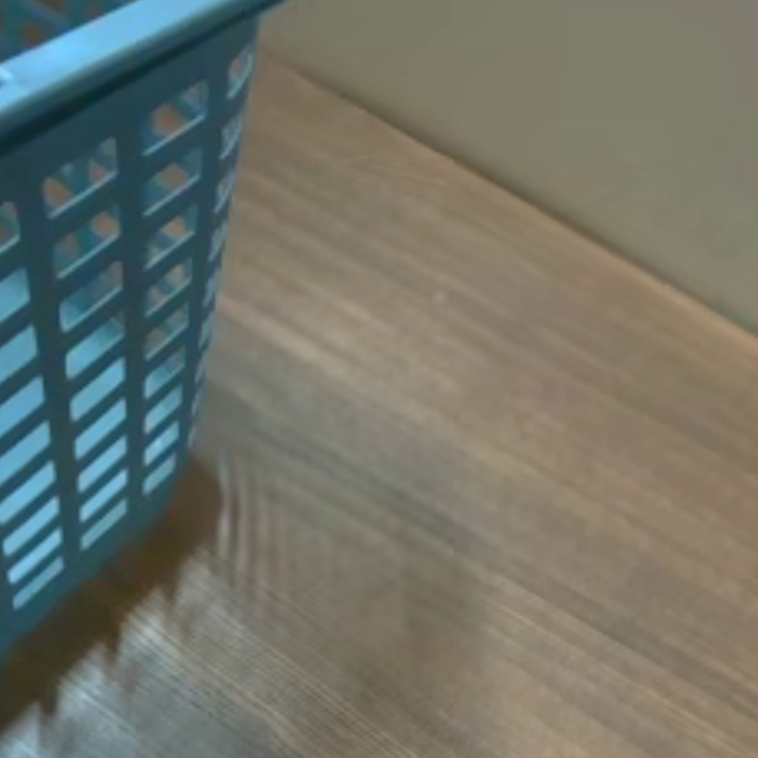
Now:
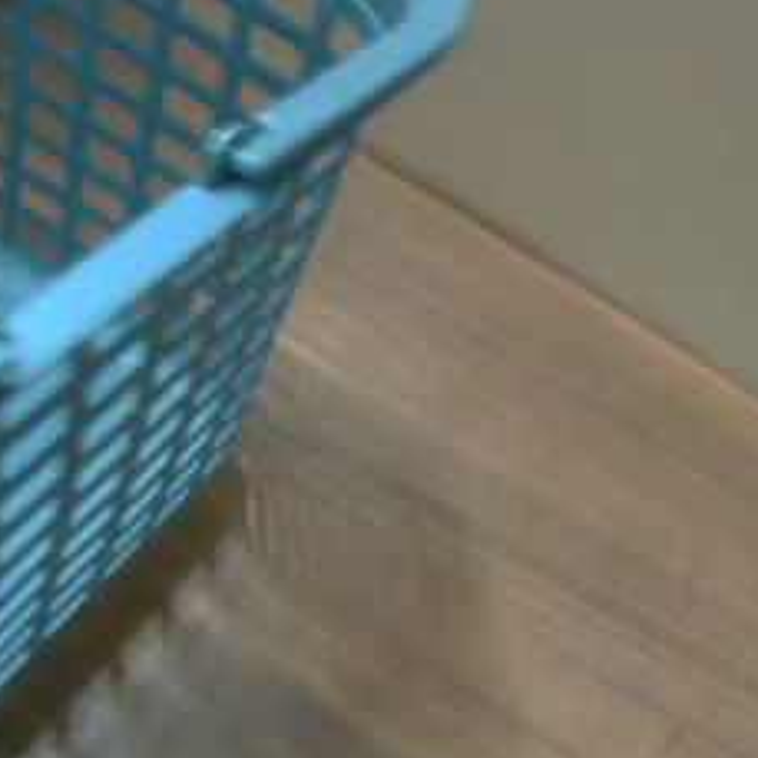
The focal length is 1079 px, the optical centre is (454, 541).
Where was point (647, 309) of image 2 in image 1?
[716, 292]
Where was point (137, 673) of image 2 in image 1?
[70, 708]
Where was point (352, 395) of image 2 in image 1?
[357, 397]
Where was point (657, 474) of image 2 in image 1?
[710, 483]
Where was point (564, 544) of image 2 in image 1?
[586, 565]
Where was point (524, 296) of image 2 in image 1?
[572, 281]
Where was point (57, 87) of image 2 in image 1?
hidden
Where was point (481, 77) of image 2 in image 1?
[517, 37]
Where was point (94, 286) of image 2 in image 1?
out of view
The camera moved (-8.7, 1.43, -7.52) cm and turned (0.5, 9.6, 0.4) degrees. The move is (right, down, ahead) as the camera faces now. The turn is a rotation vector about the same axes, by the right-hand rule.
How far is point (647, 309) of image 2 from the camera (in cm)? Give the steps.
Same point in image 1: (716, 292)
Lens distortion: small
With the camera's turn undone = (716, 292) rotated by (-0.5, -9.6, -0.4) degrees = (528, 307)
Disparity in x = 528 − 647 = -119 px
Pixels from centre = 528 − 454 = 74 px
Depth = (focal length × move right − pixels from centre × move ahead) ÷ disparity = (1079 × (-8.7) − 74 × (-7.52)) ÷ (-119) = (-9387.3 − (-556.48)) ÷ (-119) = -8830.82 ÷ (-119) = 74.2 cm
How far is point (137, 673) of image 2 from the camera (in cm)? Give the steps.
Same point in image 1: (70, 708)
Lens distortion: small
With the camera's turn undone = (70, 708) rotated by (-0.5, -9.6, -0.4) degrees = (-148, 735)
Disparity in x = -148 − 137 = -285 px
Pixels from centre = -148 − 454 = -602 px
Depth = (focal length × move right − pixels from centre × move ahead) ÷ disparity = (1079 × (-8.7) − (-602) × (-7.52)) ÷ (-285) = (-9387.3 − 4527.04) ÷ (-285) = -13914.34 ÷ (-285) = 48.8 cm
